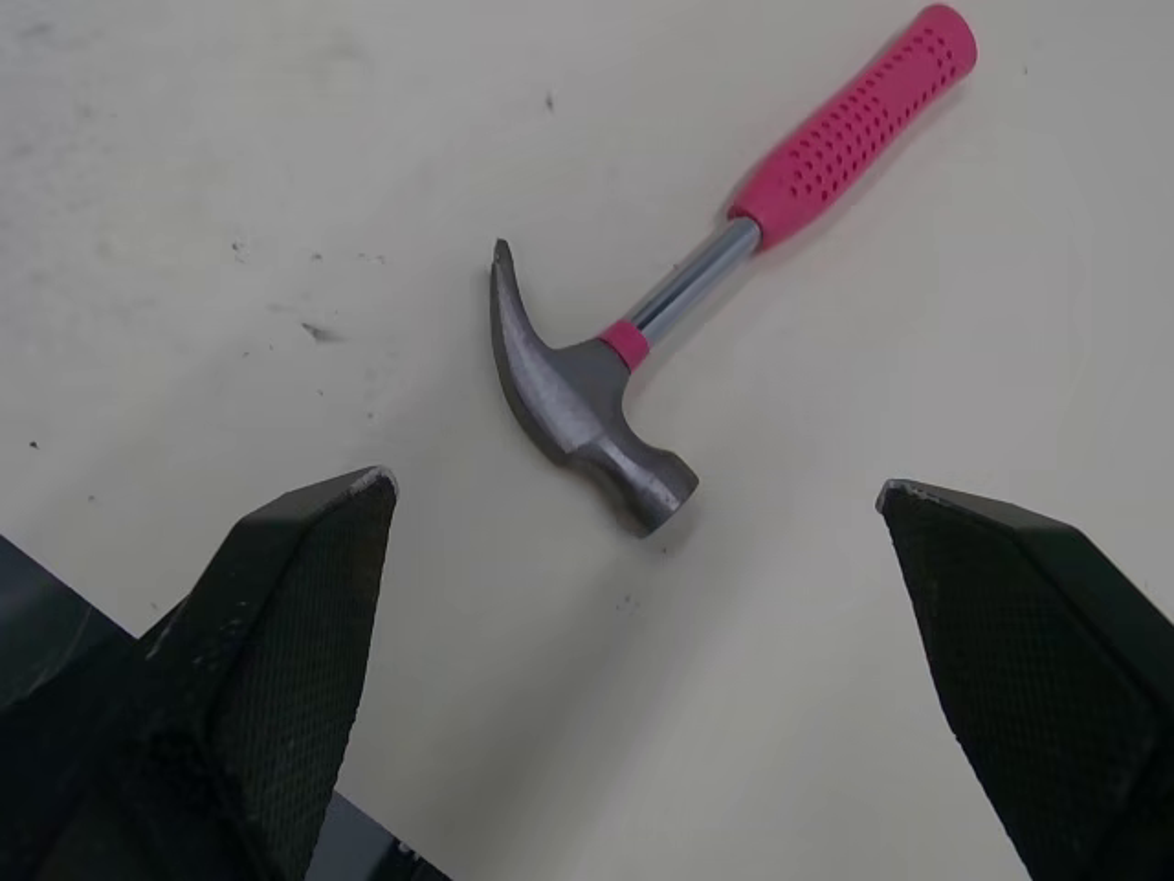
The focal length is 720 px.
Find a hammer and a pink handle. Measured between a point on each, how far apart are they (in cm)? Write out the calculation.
Hammer: at (564, 393), depth: about 16.1 cm
Pink handle: at (833, 147), depth: about 19.2 cm
Offset in the image plane: about 10.0 cm
Depth offset = 19.2 - 16.1 = 3.1 cm
Total distance = sqrt(offset in the image plane^2 + depth offset^2) = sqrt(10.0^2 + 3.1^2) = 10.5 cm
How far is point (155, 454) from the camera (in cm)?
15.4
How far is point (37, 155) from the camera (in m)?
0.163
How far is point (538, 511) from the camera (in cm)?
16.8
